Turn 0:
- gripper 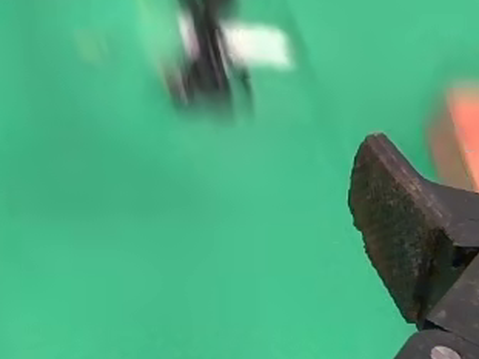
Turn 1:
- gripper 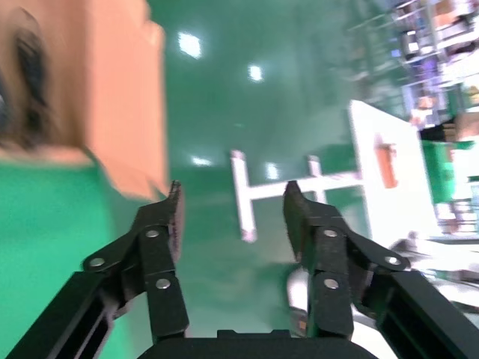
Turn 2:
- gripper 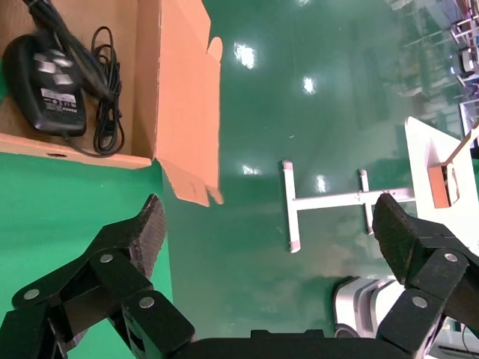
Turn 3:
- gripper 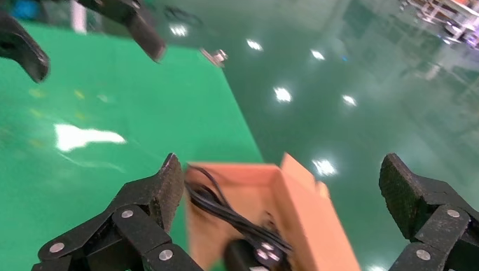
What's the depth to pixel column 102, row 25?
88.5 inches

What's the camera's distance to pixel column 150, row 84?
28.5 inches

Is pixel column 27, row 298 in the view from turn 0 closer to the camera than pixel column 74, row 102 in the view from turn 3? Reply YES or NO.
YES

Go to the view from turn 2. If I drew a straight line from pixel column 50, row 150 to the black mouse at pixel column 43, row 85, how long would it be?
2.5 inches

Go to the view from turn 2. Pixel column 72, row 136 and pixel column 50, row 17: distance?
4.7 inches

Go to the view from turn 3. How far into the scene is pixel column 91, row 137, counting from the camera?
22.1 inches

